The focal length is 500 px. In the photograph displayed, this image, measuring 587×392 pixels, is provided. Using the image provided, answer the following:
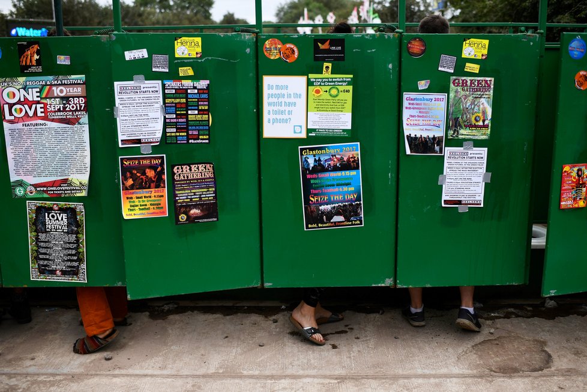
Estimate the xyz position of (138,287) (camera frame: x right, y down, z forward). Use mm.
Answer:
(-1033, 608, 3348)

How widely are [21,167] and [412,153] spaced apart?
2.57 metres

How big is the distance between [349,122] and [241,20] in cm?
4314

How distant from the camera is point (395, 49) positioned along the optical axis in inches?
126

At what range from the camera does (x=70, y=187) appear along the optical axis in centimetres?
331

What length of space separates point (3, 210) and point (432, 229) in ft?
9.44

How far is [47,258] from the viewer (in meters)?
3.41

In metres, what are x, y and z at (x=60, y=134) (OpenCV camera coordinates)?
(-1.52, -0.40, 3.26)

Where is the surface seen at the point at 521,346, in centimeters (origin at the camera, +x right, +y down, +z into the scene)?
(154, 102, 340)

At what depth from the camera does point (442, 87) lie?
3.22 m

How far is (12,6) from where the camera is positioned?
20.6 metres

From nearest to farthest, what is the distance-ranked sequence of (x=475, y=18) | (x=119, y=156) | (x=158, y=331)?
(x=119, y=156) → (x=158, y=331) → (x=475, y=18)

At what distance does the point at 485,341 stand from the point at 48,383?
2.86 m

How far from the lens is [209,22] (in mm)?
43406

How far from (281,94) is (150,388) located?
1.98m

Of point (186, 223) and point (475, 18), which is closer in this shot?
point (186, 223)

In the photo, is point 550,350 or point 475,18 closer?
point 550,350

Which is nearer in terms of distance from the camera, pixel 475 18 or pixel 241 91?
pixel 241 91

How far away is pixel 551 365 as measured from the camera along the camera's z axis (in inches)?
125

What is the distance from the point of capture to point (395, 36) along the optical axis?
3.17 m

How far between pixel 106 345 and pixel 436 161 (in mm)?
2589

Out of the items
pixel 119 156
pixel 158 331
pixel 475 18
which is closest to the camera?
pixel 119 156

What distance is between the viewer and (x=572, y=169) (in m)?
3.23
